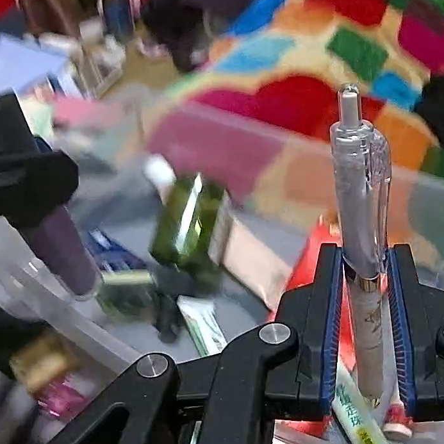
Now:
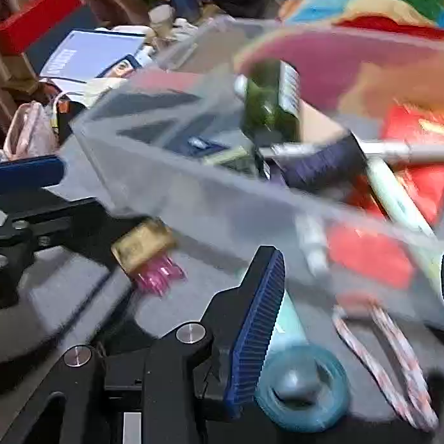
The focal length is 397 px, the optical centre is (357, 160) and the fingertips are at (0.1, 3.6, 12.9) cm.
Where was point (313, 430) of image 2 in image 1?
out of view
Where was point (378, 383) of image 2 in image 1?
out of view
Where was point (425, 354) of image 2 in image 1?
out of view
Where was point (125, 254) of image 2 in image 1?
[24, 370]
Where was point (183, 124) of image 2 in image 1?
[89, 206]
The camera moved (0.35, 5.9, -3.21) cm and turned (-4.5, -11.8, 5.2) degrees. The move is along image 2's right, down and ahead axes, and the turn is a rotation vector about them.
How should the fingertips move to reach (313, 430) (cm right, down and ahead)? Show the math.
In image 1: out of view, so can't triangulate
Estimated depth: about 13.4 cm
Right of the camera: about -1.8 cm
Down from the camera: about 11.0 cm
From the fingertips = (right, down, depth) - fingertips = (-1.8, 11.0, 13.4) - (0.1, 3.6, 12.9) = (-1.9, 7.4, 0.5) cm
Would closing now pinch that exact spot? no
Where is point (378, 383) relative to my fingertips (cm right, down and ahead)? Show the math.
In image 1: out of view, so can't triangulate
Estimated depth: about 16.2 cm
Right of the camera: about 0.9 cm
Down from the camera: about 10.3 cm
From the fingertips = (right, down, depth) - fingertips = (0.9, 10.3, 16.2) - (0.1, 3.6, 12.9) = (0.8, 6.7, 3.3) cm
Would closing now pinch that exact spot? no
